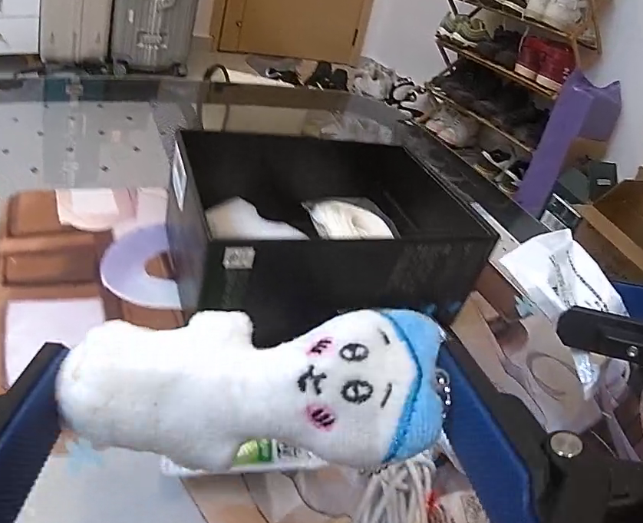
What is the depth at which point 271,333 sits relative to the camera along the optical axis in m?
0.248

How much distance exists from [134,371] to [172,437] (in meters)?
0.017

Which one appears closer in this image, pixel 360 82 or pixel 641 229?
pixel 641 229

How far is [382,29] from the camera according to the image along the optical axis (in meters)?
2.500

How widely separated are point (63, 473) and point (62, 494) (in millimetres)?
10

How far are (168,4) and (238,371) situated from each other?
75.92 inches

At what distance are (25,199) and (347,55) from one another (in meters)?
2.718

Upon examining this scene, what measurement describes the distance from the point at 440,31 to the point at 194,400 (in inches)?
79.07

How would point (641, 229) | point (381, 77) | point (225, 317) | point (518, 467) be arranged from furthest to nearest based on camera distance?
point (381, 77), point (641, 229), point (225, 317), point (518, 467)

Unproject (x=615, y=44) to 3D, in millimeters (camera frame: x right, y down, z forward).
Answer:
(1110, -737, 1345)

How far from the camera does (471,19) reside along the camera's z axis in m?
1.752

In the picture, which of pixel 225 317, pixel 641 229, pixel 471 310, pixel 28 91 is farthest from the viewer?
pixel 641 229

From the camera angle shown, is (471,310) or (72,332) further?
(471,310)

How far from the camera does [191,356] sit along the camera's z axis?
3.91 inches

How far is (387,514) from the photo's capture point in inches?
7.34

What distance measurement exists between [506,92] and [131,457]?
6.267 ft

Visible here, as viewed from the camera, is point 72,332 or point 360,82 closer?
point 72,332

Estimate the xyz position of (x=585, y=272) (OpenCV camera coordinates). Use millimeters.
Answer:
(140, 9, 222)

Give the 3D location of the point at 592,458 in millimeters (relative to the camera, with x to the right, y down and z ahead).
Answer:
(51, 37, 72)

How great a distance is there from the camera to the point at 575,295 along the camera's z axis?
0.699 ft

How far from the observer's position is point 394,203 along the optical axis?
0.355 m

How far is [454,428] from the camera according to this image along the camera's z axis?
0.330ft

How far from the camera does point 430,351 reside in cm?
10.4
